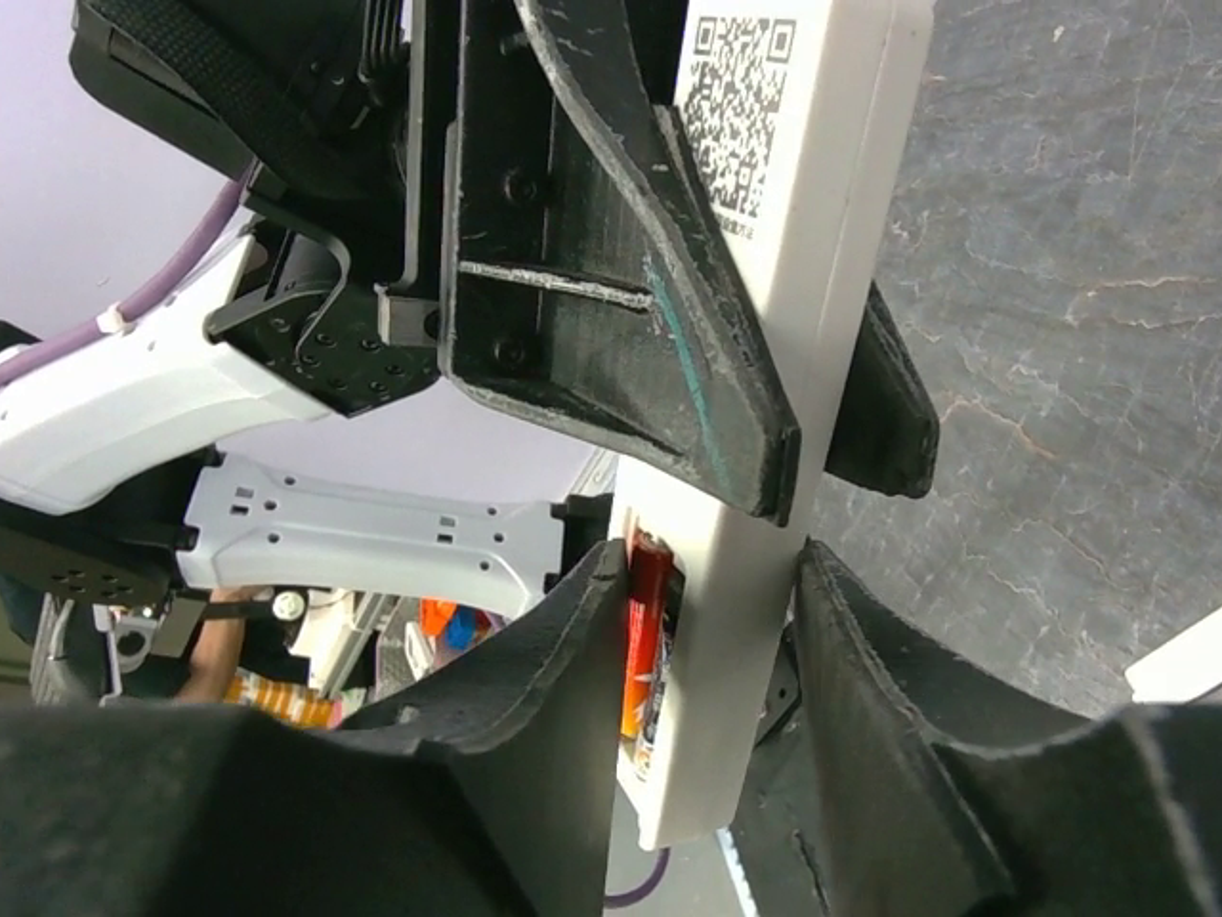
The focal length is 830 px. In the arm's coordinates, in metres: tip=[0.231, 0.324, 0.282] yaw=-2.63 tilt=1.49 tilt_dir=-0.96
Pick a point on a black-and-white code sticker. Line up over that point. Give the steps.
Black-and-white code sticker: pixel (743, 46)
Going straight down, the gripper lands at: (711, 555)
Offset right in the picture ≈ 0.058 m
Offset up in the picture ≈ 0.043 m
Picture right, in the arm's axes = (cos(yaw), sin(yaw)) = (cos(-2.63), sin(-2.63)) = (-0.872, -0.490)
Picture up, in the arm's axes = (-sin(yaw), cos(yaw)) = (0.490, -0.872)
Move = offset right × picture right + offset up × picture up = 0.058 × (-0.872, -0.490) + 0.043 × (0.490, -0.872) = (-0.030, -0.066) m
New position = tip + move = (0.231, 0.324) + (-0.030, -0.066) = (0.201, 0.258) m
Distance to move = √((-0.030)² + (-0.066)²) = 0.072 m
Already lined up (within 0.02 m)? 0.072 ≥ 0.02, so no
